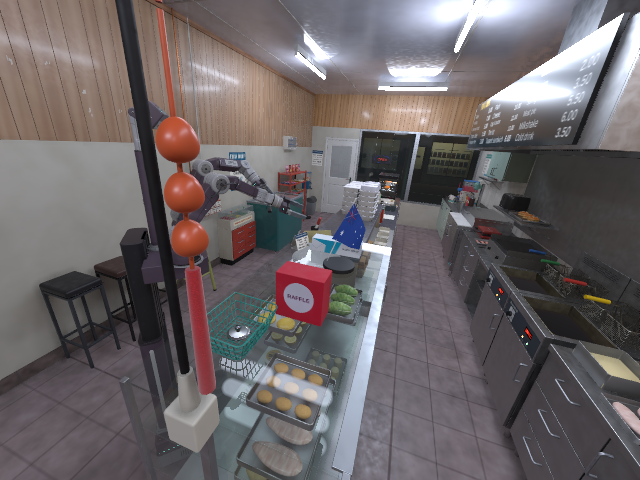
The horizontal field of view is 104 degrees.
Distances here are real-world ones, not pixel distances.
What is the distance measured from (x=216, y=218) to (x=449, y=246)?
367.6 cm

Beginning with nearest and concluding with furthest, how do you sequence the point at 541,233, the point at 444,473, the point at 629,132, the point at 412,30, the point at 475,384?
1. the point at 629,132
2. the point at 444,473
3. the point at 475,384
4. the point at 412,30
5. the point at 541,233

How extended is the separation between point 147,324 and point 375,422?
5.527ft

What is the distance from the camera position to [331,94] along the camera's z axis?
629.7cm

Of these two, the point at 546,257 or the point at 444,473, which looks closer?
the point at 444,473

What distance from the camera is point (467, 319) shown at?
309.0 centimetres

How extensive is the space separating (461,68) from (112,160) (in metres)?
4.55

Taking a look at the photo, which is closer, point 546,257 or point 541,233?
point 546,257

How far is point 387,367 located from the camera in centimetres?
233.0

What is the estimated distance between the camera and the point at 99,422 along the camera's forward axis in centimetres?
172.8

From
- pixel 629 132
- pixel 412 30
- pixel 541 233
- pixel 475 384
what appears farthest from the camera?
pixel 541 233

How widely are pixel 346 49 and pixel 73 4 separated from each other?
2.69 meters

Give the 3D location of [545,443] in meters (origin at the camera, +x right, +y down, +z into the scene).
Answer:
(1.241, 1.120, 1.384)

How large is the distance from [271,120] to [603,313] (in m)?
4.94

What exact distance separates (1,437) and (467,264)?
442.8cm

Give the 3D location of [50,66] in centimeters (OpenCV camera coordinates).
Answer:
(-193.1, -124.3, 180.1)

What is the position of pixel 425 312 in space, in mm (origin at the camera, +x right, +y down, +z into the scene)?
(1328, 913, 3164)

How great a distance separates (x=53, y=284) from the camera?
1.92m

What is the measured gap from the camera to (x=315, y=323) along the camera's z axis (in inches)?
32.38

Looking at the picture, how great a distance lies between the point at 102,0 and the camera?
2015mm

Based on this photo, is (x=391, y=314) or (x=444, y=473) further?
(x=391, y=314)

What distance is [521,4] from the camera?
6.673ft

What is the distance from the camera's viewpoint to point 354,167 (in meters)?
6.71
